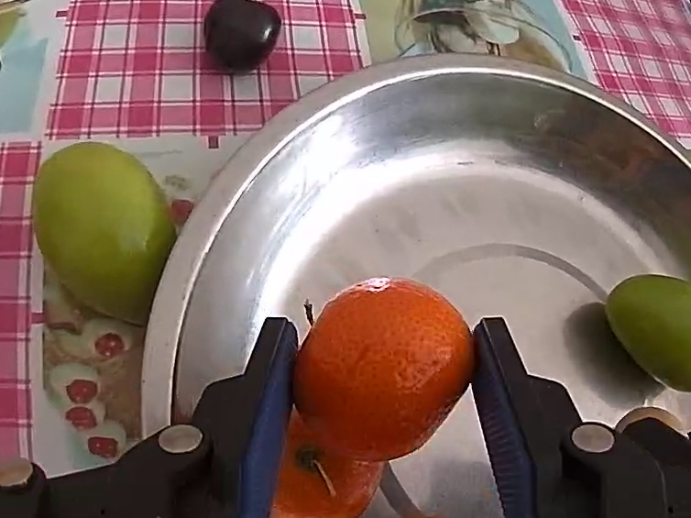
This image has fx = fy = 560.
**In a photo editor, should I drag the tangerine at x=383, y=364 left or right to bring it horizontally closer to the green fruit at x=679, y=336?**
right

**Suppose two copies of the steel bowl at x=506, y=186 slid sideways at the same speed in opposite directions. Which way, left or right, is the one that exits the photo last going?**
left

**A tight bounding box around the tangerine at x=383, y=364 must grow to also include the green fruit at x=679, y=336. Which side edge has to be pushed outward, the right or left one?**
right

**If the tangerine at x=383, y=364 is ranked as more distant from the camera than the green fruit at x=679, y=336, is that ranking wrong or correct?**
wrong

